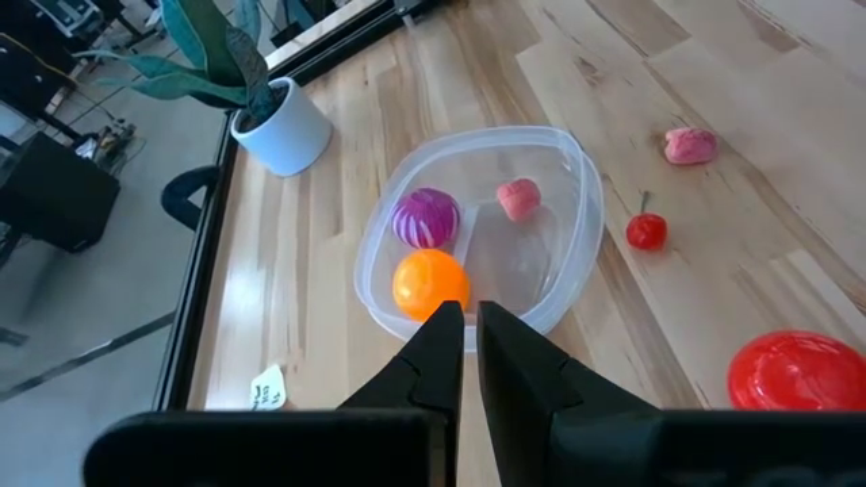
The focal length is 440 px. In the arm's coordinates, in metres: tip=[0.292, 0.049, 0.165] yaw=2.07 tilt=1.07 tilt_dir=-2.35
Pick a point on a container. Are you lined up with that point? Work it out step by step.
Container: at (528, 261)
Where the gripper would land if lowered straight down: (607, 457)
Offset right in the image ≈ -0.024 m
Offset up in the image ≈ 0.131 m
Image right, in the arm's axes = (cos(yaw), sin(yaw)) = (cos(2.07), sin(2.07)) = (-0.479, 0.878)
Image up, in the arm's axes = (-sin(yaw), cos(yaw)) = (-0.878, -0.479)
Move = offset right × image right + offset up × image up = -0.024 × (-0.479, 0.878) + 0.131 × (-0.878, -0.479) = (-0.104, -0.084) m
Target = tip + move = (0.292, 0.049) + (-0.104, -0.084) = (0.188, -0.035) m
Distance to move = √((-0.104)² + (-0.084)²) = 0.134 m
Lined up (within 0.02 m)? 0.134 ≥ 0.02, so no
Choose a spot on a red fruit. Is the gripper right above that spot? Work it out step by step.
Red fruit: at (647, 225)
Where the gripper would land if lowered straight down: (607, 457)
Offset right in the image ≈ 0.055 m
Offset up in the image ≈ 0.125 m
Image right, in the arm's axes = (cos(yaw), sin(yaw)) = (cos(2.07), sin(2.07)) = (-0.479, 0.878)
Image up, in the arm's axes = (-sin(yaw), cos(yaw)) = (-0.878, -0.479)
Move = offset right × image right + offset up × image up = 0.055 × (-0.479, 0.878) + 0.125 × (-0.878, -0.479) = (-0.136, -0.012) m
Target = tip + move = (0.292, 0.049) + (-0.136, -0.012) = (0.156, 0.037) m
Distance to move = √((-0.136)² + (-0.012)²) = 0.137 m
Lined up (within 0.02 m)? 0.137 ≥ 0.02, so no
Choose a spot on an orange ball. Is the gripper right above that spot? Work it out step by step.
Orange ball: at (430, 279)
Where the gripper would land if lowered straight down: (607, 457)
Offset right in the image ≈ -0.082 m
Offset up in the image ≈ 0.110 m
Image right, in the arm's axes = (cos(yaw), sin(yaw)) = (cos(2.07), sin(2.07)) = (-0.479, 0.878)
Image up, in the arm's axes = (-sin(yaw), cos(yaw)) = (-0.878, -0.479)
Move = offset right × image right + offset up × image up = -0.082 × (-0.479, 0.878) + 0.110 × (-0.878, -0.479) = (-0.057, -0.125) m
Target = tip + move = (0.292, 0.049) + (-0.057, -0.125) = (0.235, -0.076) m
Distance to move = √((-0.057)² + (-0.125)²) = 0.137 m
Lined up (within 0.02 m)? 0.137 ≥ 0.02, so no
